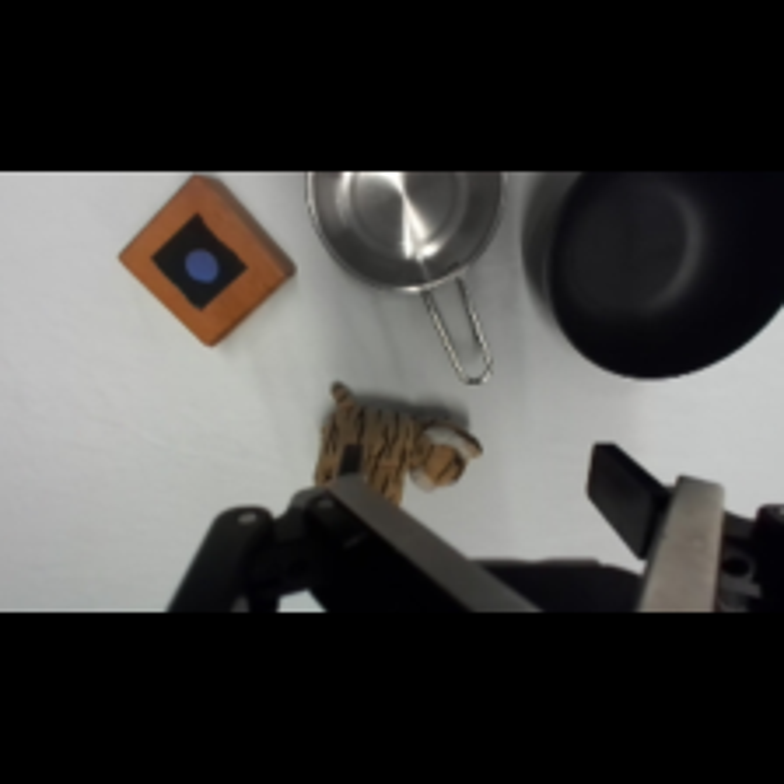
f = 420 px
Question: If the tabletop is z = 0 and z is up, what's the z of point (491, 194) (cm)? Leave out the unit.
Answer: 2.8

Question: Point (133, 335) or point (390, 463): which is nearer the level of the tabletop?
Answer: point (133, 335)

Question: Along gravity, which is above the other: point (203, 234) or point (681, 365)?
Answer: point (681, 365)

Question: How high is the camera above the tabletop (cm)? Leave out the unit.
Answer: 36.0

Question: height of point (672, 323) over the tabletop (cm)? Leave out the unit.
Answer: 1.6

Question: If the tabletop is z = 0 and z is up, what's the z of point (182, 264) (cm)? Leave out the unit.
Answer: 3.7

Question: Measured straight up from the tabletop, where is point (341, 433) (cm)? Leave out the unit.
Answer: 4.6

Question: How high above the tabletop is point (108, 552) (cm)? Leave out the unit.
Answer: 0.0

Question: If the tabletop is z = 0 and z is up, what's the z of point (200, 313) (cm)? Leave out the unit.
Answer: 3.7

